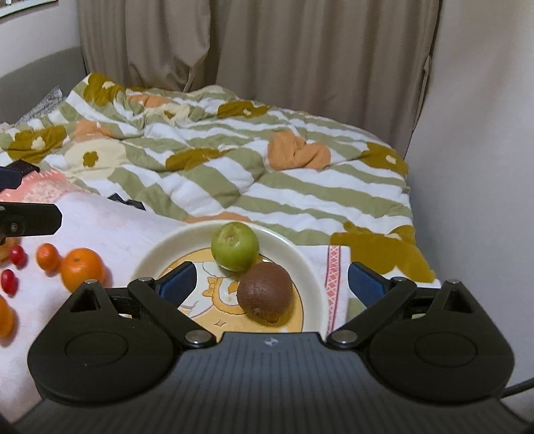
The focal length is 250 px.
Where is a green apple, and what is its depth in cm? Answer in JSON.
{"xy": [235, 246], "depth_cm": 24.5}
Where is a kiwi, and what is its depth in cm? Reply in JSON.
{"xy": [265, 289], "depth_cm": 21.8}
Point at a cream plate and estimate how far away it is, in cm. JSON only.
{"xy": [152, 255], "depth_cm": 24.4}
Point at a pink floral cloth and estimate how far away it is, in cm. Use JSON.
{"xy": [110, 227], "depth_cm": 29.7}
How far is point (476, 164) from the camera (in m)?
0.536
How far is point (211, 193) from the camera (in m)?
0.612
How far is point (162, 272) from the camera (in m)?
0.253
